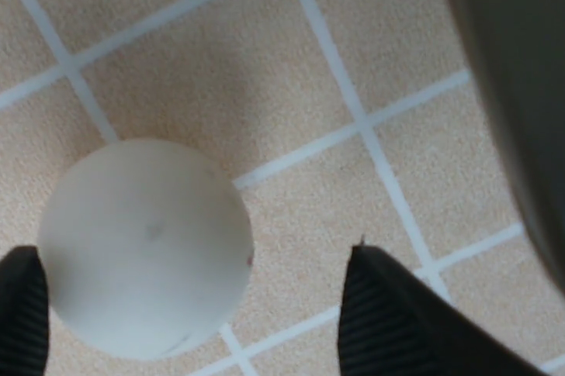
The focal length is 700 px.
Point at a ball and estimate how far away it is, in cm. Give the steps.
Pixel: (145, 243)
Edge pixels: (122, 142), (172, 356)
Span in the image = √((172 - 122)² + (356 - 142)²) = 220 px
Actual span ≈ 3.6 cm
Distance = focal length × actual span / span in the image = 700 × 3.6 / 220 = 11.5 cm
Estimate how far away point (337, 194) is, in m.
0.14
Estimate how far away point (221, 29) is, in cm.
13.4
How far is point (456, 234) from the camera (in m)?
0.15
